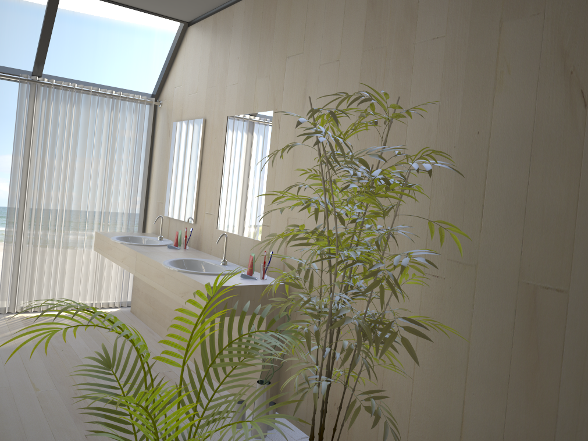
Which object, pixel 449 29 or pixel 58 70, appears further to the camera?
pixel 58 70

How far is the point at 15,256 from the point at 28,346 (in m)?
1.02

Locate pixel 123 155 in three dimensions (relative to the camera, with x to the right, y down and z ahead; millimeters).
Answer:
(-1653, -635, 4964)

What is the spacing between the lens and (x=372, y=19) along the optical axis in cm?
261

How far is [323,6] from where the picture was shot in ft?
9.70

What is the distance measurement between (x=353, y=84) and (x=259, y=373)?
1.75 metres

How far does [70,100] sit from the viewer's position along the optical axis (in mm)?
4621

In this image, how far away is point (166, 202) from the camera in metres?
4.75

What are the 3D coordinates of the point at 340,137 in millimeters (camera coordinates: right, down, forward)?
(147, -262, 1612)

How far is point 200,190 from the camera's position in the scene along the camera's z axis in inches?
166

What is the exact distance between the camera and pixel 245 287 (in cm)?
296

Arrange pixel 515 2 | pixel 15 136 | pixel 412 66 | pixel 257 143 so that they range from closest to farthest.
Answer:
pixel 515 2, pixel 412 66, pixel 257 143, pixel 15 136

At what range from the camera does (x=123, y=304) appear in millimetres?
5116

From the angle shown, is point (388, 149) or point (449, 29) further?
point (449, 29)

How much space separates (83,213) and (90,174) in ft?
1.19

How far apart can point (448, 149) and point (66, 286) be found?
3.91 meters

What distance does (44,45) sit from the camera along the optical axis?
14.1 ft

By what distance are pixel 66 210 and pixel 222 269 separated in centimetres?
212

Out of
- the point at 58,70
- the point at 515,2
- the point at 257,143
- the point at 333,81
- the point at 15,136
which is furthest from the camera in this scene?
the point at 58,70

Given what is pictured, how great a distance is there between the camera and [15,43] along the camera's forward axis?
13116 millimetres

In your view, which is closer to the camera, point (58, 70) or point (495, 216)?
point (495, 216)

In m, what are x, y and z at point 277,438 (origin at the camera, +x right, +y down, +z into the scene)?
(-0.09, 1.17, 2.85)

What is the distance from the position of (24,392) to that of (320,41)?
2706 mm
